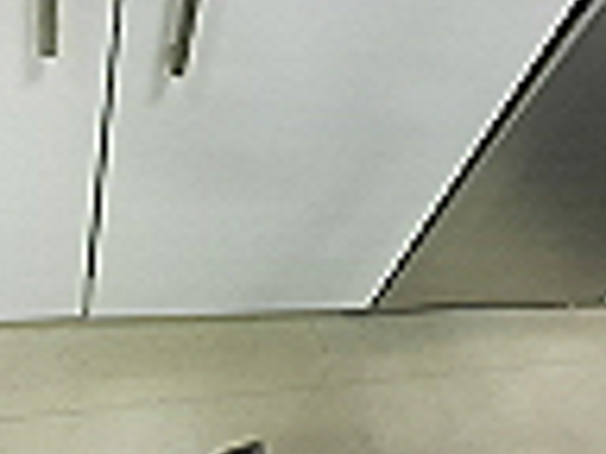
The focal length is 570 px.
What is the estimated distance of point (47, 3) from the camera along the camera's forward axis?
0.49m

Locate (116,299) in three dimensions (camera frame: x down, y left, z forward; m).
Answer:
(0.106, 0.270, 0.860)

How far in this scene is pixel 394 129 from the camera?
71.1 centimetres

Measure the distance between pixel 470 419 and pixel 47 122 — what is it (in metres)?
0.87

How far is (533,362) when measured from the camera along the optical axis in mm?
1212

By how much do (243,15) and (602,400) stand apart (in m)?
1.12

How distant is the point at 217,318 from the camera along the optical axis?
3.427ft

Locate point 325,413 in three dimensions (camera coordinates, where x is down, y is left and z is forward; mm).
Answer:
(319, -39, 981)

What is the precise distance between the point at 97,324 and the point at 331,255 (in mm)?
402

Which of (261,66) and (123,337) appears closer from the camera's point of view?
(261,66)

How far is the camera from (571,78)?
0.69 meters

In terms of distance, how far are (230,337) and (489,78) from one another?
621 mm

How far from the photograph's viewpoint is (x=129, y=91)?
596 mm

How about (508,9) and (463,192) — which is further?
(463,192)

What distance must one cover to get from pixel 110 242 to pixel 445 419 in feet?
2.21

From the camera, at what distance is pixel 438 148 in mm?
755

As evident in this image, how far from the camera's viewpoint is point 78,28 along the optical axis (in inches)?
21.01

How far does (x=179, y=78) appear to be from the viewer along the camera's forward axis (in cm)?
59.6

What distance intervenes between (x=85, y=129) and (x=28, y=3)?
0.14m

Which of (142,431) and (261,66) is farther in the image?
(142,431)

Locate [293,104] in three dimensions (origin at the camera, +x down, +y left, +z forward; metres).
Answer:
(-0.139, 0.010, 0.650)
